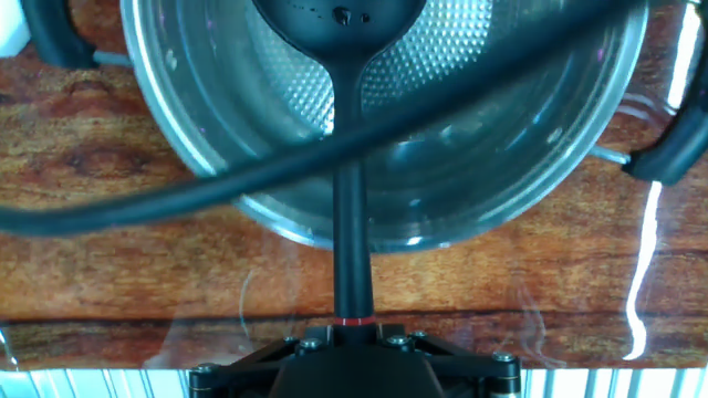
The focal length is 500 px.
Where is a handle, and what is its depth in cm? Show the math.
Position in the image: (64, 50)
Opposite edges: (34, 45), (74, 26)
Size in the image = sqrt((74 - 34)^2 + (45 - 26)^2) = 44 px
Physical size ≈ 2.6 cm
Distance = focal length * physical size / size in the image = 500 * 2.6 / 44 = 29.5 cm
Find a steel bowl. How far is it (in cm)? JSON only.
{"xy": [237, 92], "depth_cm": 35.9}
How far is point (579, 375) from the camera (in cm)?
47.9
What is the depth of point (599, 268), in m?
0.433
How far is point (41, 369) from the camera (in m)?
0.513
